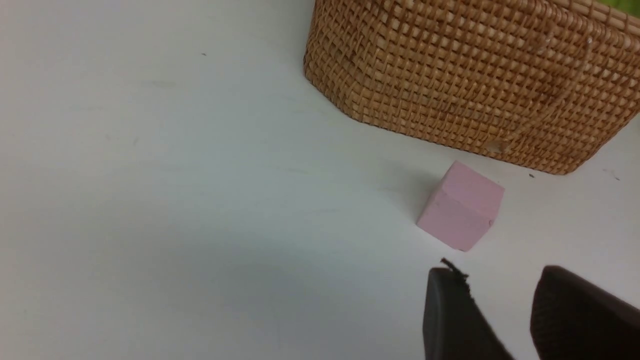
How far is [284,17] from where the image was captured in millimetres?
401

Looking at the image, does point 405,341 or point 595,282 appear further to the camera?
point 595,282

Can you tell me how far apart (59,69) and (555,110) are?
32.4cm

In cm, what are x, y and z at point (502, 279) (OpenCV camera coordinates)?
(10.8, 5.6, 27.1)

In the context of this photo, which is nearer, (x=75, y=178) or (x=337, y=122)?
(x=75, y=178)

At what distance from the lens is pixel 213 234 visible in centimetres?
22.7

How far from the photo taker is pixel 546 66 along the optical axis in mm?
294

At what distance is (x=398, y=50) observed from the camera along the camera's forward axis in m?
0.287

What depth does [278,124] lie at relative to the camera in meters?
0.301

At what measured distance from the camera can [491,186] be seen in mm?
266

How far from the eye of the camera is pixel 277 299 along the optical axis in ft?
0.702

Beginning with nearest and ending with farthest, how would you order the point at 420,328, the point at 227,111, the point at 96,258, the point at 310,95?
the point at 96,258 < the point at 420,328 < the point at 227,111 < the point at 310,95

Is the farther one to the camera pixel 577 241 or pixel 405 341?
pixel 577 241

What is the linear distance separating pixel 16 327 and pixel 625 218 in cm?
40.3

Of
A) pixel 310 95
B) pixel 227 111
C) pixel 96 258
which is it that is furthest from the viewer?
pixel 310 95

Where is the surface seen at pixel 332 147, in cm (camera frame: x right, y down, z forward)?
(0.7, -2.6, 30.3)

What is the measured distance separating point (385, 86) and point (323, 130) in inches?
2.02

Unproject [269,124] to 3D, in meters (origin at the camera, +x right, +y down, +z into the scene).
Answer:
(-0.035, -0.040, 0.298)

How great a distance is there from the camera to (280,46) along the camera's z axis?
1.204 ft

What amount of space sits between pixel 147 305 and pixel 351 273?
10.1 centimetres

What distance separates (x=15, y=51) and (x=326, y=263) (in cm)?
22.3

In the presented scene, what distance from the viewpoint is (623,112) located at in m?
0.320

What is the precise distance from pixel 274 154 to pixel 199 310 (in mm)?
113
